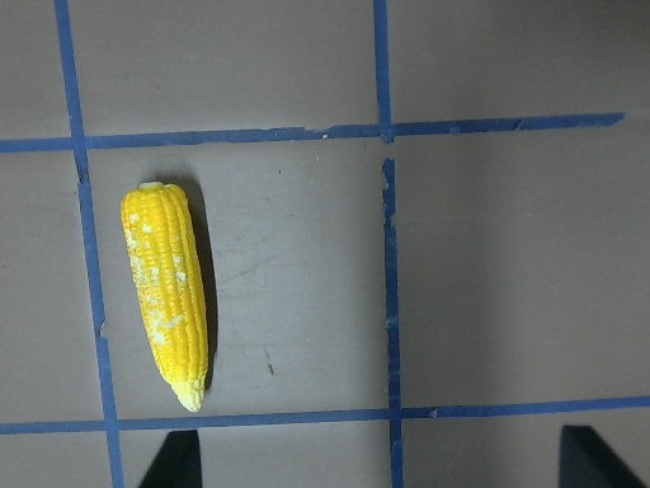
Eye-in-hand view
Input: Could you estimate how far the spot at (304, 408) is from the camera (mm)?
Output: It's about 502 millimeters away.
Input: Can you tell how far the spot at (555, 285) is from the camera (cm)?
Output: Maybe 47.8 centimeters.
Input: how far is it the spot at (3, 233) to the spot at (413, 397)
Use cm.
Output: It's about 35.9 centimeters.
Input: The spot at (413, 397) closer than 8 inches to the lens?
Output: Nope.
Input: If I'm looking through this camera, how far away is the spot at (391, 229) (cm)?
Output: Maybe 46.9 centimeters.
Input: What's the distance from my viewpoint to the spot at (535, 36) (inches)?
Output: Its depth is about 17.2 inches.
